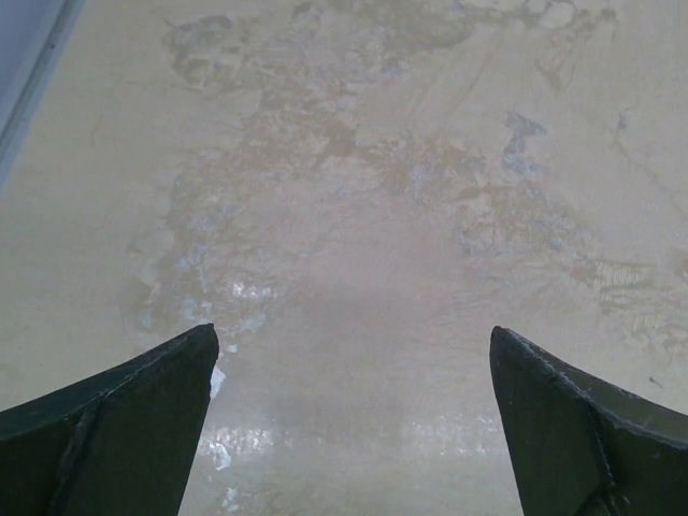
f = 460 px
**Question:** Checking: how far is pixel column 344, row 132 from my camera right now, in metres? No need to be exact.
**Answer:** 0.34 metres

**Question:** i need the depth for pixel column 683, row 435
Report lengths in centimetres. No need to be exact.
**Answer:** 6 centimetres

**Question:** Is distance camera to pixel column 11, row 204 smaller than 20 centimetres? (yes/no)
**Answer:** No

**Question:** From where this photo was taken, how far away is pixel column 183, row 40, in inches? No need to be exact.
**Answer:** 14 inches

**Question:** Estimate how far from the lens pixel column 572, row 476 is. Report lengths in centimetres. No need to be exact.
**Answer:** 8 centimetres

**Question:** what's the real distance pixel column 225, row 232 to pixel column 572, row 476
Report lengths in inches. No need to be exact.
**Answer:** 10 inches

